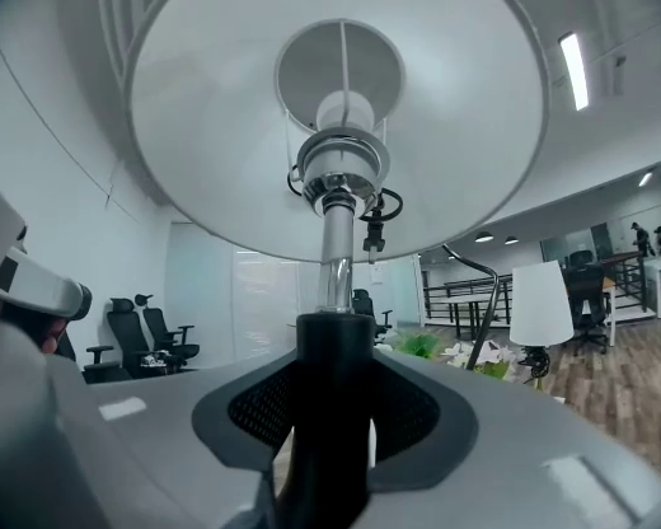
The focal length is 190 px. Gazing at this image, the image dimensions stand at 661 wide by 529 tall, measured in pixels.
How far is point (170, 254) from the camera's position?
8.275ft

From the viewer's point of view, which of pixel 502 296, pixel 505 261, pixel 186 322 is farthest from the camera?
pixel 505 261

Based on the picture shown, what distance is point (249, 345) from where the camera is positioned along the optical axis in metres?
2.751

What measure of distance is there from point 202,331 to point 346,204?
3244 mm

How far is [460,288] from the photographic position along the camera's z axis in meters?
4.414

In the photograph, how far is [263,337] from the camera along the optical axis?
2866 millimetres

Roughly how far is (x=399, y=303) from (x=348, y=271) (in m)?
4.483

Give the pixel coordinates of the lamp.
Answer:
[334, 165]

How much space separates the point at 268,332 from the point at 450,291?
4517 millimetres

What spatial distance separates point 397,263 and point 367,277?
38.01 inches

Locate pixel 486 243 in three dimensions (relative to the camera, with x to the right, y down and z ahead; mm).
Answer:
(4222, -550, 4291)

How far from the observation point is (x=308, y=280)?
11.117 ft

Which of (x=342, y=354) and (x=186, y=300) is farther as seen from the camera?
(x=186, y=300)

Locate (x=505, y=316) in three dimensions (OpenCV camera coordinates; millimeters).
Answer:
(3424, 1050, 2898)

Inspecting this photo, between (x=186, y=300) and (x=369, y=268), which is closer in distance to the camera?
(x=186, y=300)

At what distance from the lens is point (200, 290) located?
8.597 ft

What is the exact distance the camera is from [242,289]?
2.890m

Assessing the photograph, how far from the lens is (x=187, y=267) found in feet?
8.534
